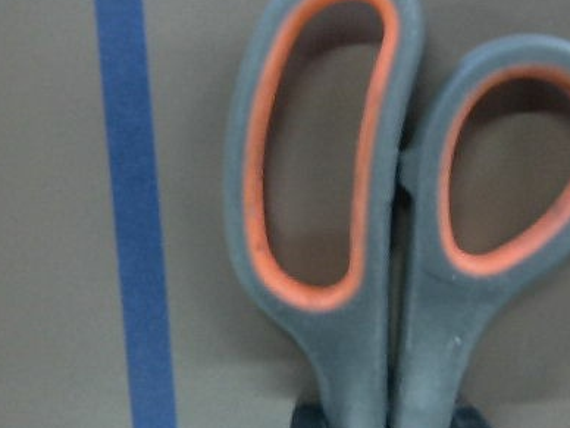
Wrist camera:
Looking through the camera, the point at [31, 150] is about 5.9 inches away.
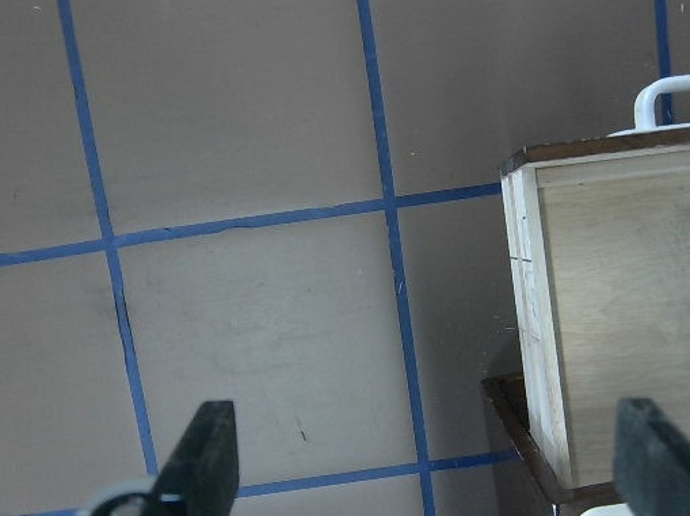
Looking through the camera, the point at [163, 30] is about 20.5 inches away.
